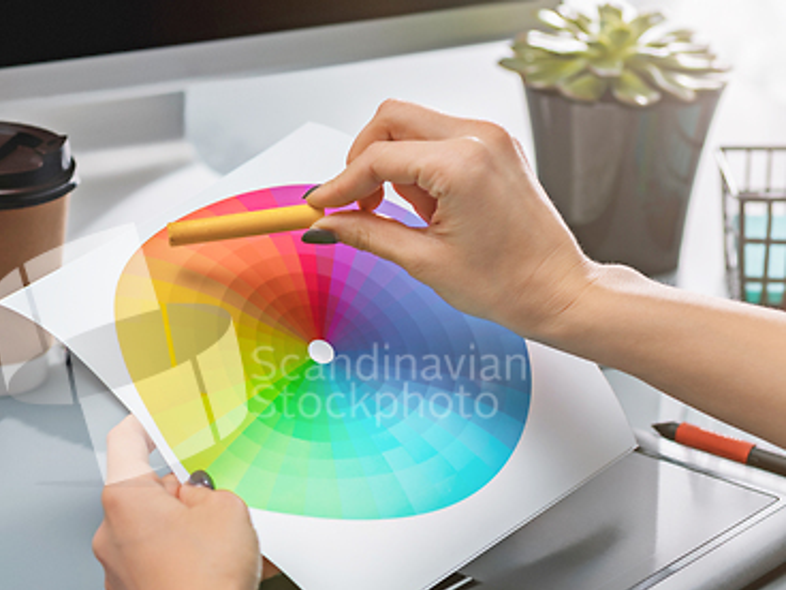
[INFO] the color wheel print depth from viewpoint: 702 mm
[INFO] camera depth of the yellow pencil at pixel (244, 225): 674 mm
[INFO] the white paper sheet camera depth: 642 mm
